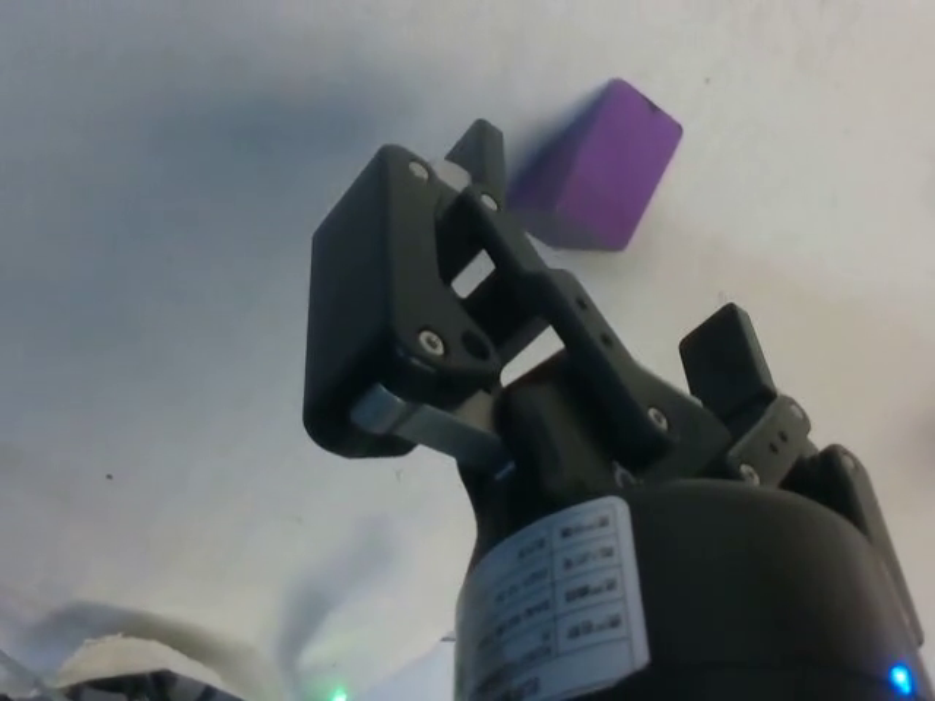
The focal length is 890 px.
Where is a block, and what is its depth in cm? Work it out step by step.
Pixel: (582, 196)
Edge pixels: (546, 242), (656, 105)
Apparent size = sqrt((656 - 546)^2 + (242 - 105)^2) = 176 px
True size ≈ 5.3 cm
Depth = focal length * true size / apparent size = 890 * 5.3 / 176 = 26.8 cm
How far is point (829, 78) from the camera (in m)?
0.257
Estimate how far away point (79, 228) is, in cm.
29.8
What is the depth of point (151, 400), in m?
0.363
